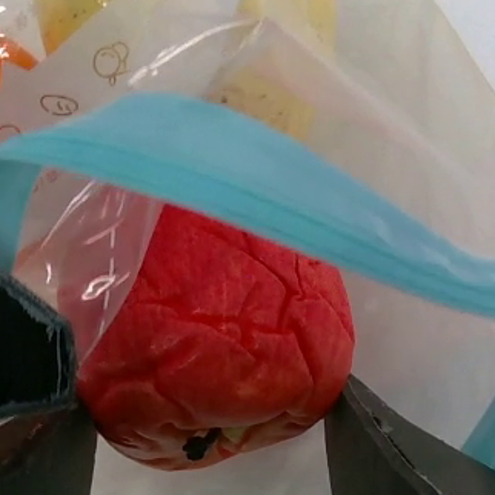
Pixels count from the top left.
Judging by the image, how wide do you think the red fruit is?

4.6cm

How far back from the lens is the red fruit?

10.6cm

